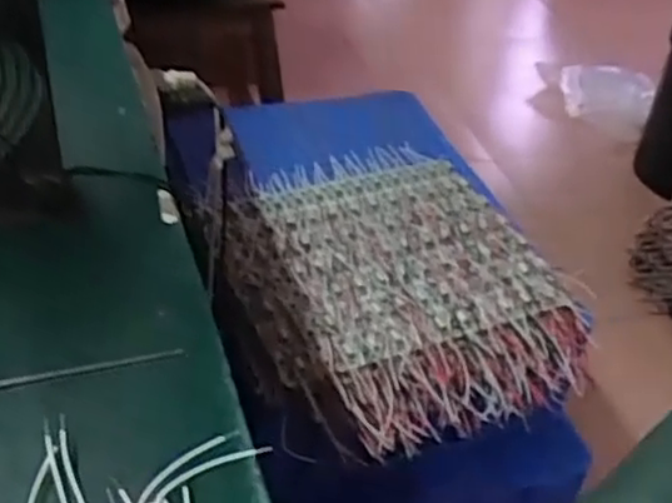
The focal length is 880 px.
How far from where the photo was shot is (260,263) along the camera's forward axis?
0.825 m

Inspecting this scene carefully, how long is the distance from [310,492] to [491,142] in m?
1.678

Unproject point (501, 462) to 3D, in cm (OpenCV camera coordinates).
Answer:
(17.5, 22.3, 92.3)

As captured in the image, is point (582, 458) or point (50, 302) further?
point (582, 458)

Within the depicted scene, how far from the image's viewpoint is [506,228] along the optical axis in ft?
2.946

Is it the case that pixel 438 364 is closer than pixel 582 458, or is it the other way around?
pixel 438 364

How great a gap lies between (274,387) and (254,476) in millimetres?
416

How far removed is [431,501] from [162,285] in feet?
1.966

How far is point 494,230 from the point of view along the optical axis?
896mm

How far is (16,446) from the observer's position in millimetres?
308

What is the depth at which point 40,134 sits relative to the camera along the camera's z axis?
1.286 feet

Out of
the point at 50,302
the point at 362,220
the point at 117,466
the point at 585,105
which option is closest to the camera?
the point at 117,466

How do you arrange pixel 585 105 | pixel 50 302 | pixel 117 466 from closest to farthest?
1. pixel 117 466
2. pixel 50 302
3. pixel 585 105

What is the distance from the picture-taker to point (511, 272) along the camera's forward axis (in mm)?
843

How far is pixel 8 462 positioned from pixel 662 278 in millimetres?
1523

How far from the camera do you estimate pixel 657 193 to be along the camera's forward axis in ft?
6.713

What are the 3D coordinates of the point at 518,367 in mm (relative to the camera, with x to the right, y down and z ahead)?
(160, 101, 767)

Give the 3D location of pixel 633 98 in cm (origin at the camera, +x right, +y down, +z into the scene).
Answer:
(79.8, -41.0, 235.6)

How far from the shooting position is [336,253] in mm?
846

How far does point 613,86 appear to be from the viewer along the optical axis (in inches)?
92.00

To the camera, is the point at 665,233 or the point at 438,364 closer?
the point at 438,364

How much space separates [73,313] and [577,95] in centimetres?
212.7

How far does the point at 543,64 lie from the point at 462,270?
1.843 meters
